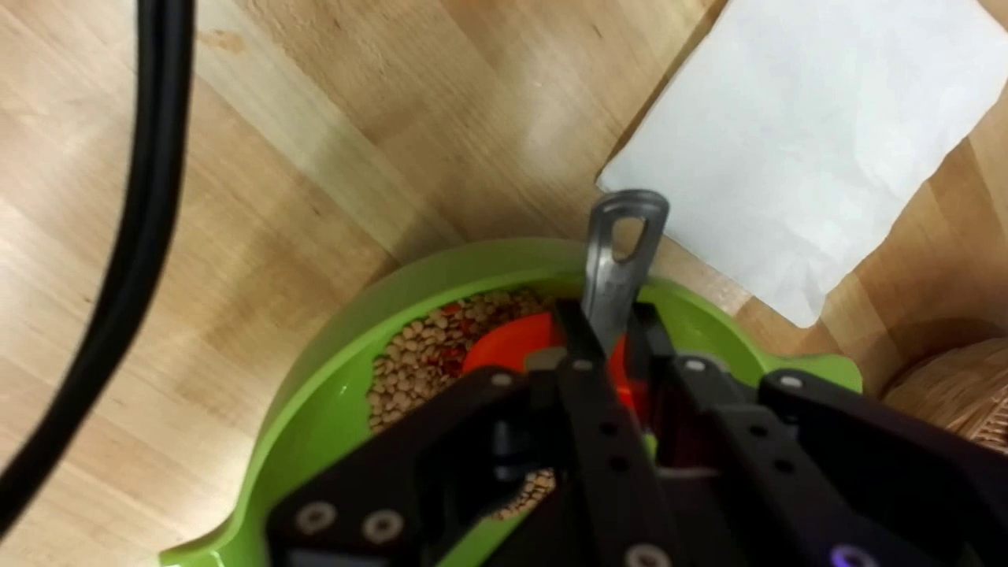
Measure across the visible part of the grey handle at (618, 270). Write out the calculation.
True span ≈ 1.7 cm
Edge pixels: (587, 260), (646, 279)
Apparent span = √((646 - 587)² + (279 - 260)²) = 62 px
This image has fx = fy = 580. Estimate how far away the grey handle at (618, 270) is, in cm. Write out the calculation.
Distance from the camera = focal length · true span / apparent span = 580 · 1.7 / 62 = 15.9 cm
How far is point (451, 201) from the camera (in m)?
0.24
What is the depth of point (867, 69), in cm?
25.1
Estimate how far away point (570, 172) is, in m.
0.24
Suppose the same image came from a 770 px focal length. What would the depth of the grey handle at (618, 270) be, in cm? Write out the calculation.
Distance from the camera = focal length · true span / apparent span = 770 · 1.7 / 62 = 21.1 cm
